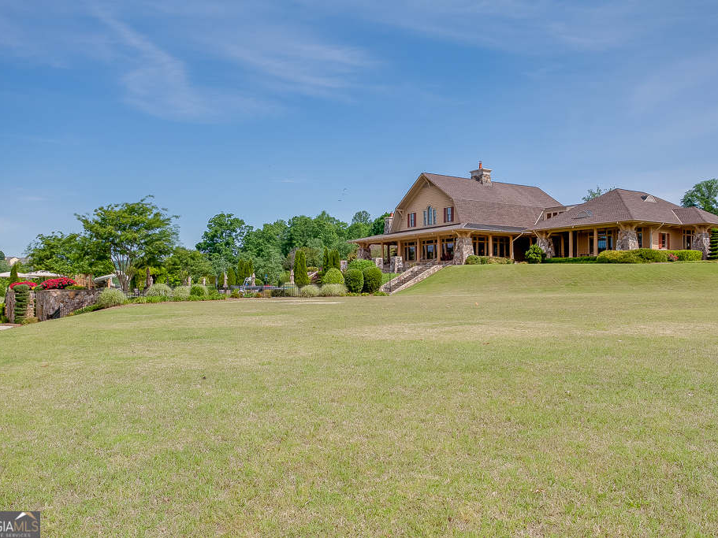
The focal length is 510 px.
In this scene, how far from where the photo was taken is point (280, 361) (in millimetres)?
7244

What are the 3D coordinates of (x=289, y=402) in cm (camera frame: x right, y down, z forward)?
(-70, 135, 513)

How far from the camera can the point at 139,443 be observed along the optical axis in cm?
408

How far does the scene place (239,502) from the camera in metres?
3.13

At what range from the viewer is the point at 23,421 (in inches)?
184

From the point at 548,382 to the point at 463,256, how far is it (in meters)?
35.2

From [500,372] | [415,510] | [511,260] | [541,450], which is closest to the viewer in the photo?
[415,510]

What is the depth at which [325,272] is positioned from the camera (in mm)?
36366

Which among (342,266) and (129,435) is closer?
(129,435)

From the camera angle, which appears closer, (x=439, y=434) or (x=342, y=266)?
(x=439, y=434)

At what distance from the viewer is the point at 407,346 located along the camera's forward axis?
8.49m

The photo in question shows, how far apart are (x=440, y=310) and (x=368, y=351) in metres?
8.31

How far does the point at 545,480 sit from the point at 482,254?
4159 centimetres

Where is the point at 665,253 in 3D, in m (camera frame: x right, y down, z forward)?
(21.49, -1.10, 35.38)

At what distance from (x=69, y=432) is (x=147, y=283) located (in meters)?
41.6

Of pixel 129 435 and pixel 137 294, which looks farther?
pixel 137 294

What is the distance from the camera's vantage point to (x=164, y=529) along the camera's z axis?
9.39 feet

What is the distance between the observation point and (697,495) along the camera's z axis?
310cm

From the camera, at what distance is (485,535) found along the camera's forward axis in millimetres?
2750

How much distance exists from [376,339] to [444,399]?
4260 millimetres

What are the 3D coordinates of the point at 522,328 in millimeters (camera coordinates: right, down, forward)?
(3422, 1241, 10611)

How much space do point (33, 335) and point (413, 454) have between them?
10324 mm

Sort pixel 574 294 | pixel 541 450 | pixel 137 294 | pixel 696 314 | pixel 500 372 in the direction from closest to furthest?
pixel 541 450
pixel 500 372
pixel 696 314
pixel 574 294
pixel 137 294
